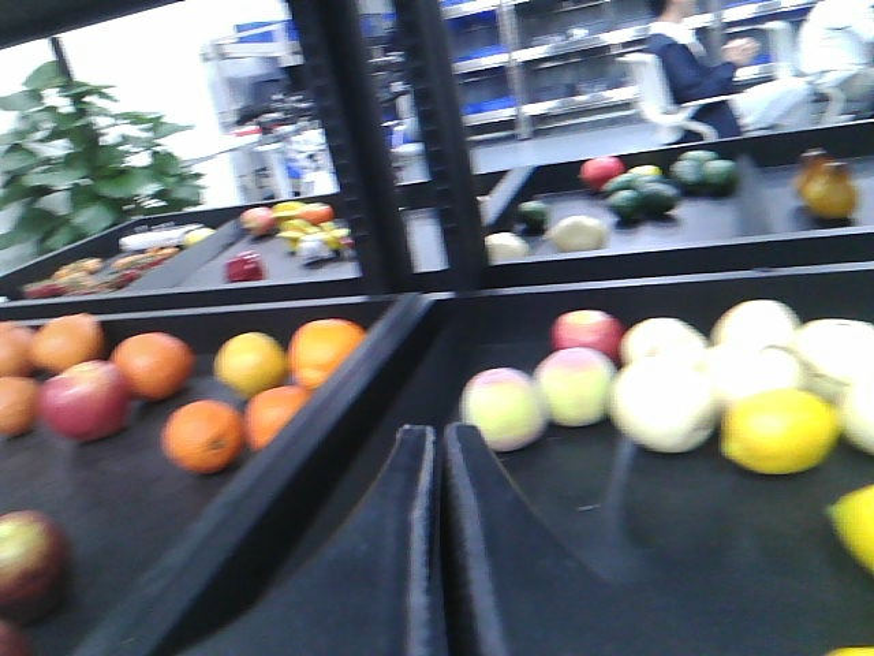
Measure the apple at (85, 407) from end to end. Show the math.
Real size ~ 9.2 cm
Edge pixels: (72, 367), (96, 438)
Apparent size = sqrt((96 - 72)**2 + (438 - 367)**2) = 75 px
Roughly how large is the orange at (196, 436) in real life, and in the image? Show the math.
Real size ~ 8.1 cm
Edge pixels: (161, 436), (242, 436)
Apparent size = 242 - 161 = 81 px
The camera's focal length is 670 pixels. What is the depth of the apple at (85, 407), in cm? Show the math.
Distance from the camera = focal length * real size / apparent size = 670 * 9.2 / 75 = 82.2 cm
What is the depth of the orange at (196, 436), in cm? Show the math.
Distance from the camera = focal length * real size / apparent size = 670 * 8.1 / 81 = 67.0 cm
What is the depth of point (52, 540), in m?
0.543
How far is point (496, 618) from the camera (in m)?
0.064
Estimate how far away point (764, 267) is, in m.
0.850
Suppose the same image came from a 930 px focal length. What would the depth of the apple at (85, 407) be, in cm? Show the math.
Distance from the camera = focal length * real size / apparent size = 930 * 9.2 / 75 = 114.1 cm
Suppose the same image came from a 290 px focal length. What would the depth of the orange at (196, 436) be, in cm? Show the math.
Distance from the camera = focal length * real size / apparent size = 290 * 8.1 / 81 = 29.0 cm
